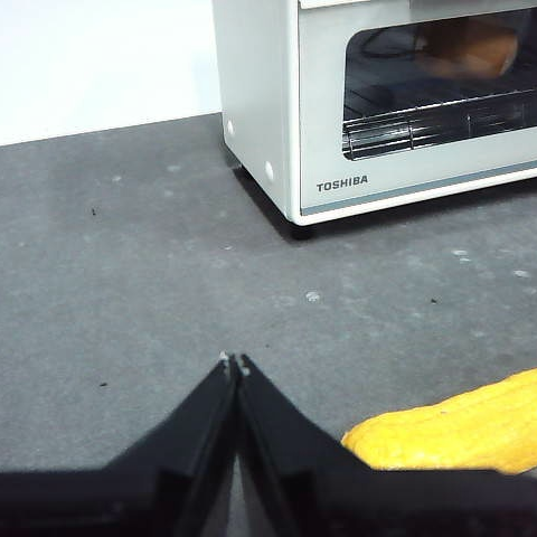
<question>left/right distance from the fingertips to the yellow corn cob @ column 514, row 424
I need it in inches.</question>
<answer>4.3 inches to the right</answer>
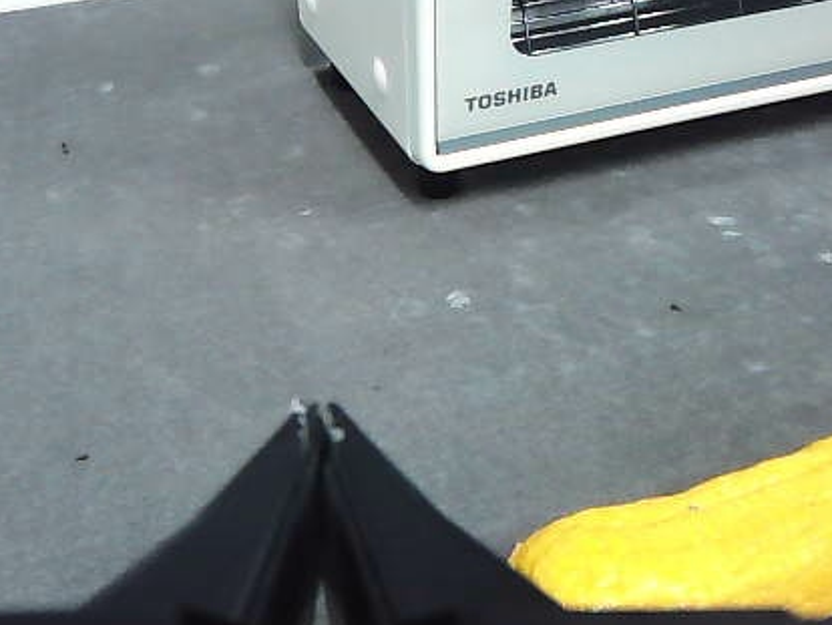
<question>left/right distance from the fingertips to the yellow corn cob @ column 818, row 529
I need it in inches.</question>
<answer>4.3 inches to the right</answer>
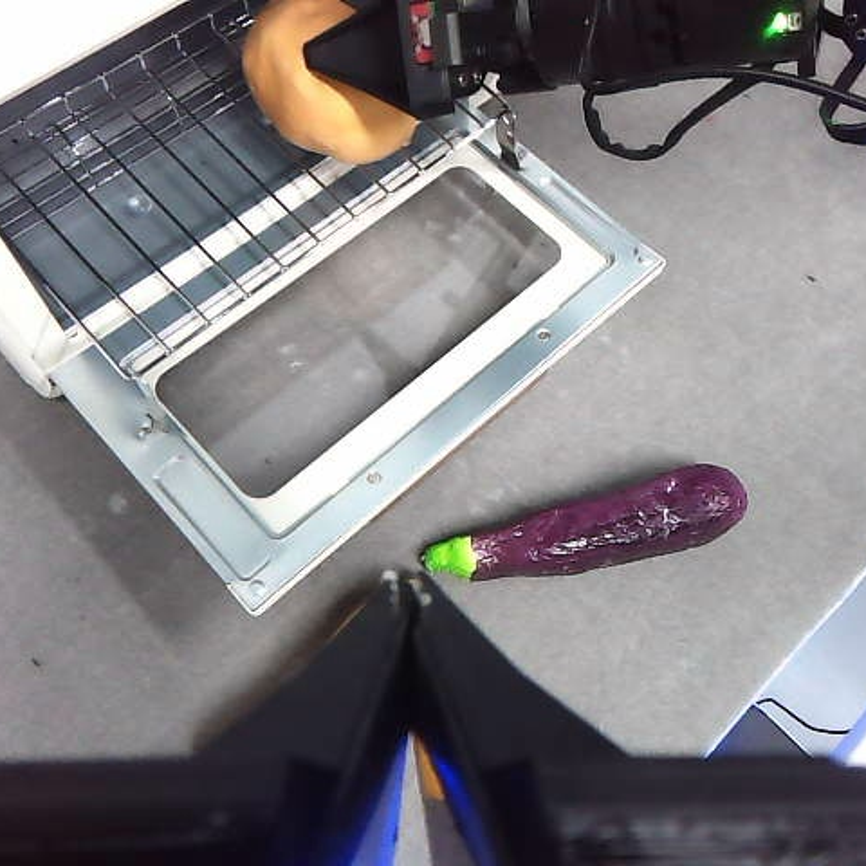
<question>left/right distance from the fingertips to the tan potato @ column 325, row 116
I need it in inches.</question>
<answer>1.6 inches to the left</answer>
